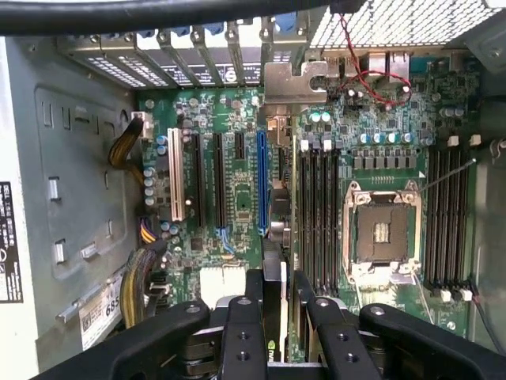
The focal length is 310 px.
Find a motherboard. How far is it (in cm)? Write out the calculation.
Position in the image: (382, 233)
Opposite edges: (144, 179), (471, 198)
Size in pixels = sqrt((471 - 144)^2 + (198 - 179)^2) = 328 px
Actual size ≈ 31.6 cm
Distance = focal length * actual size / size in pixels = 310 * 31.6 / 328 = 29.9 cm
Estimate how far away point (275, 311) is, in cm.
13.6
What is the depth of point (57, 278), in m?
0.183
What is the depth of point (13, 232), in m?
0.158
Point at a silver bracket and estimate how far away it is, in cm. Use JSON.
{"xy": [198, 36], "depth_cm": 18.1}
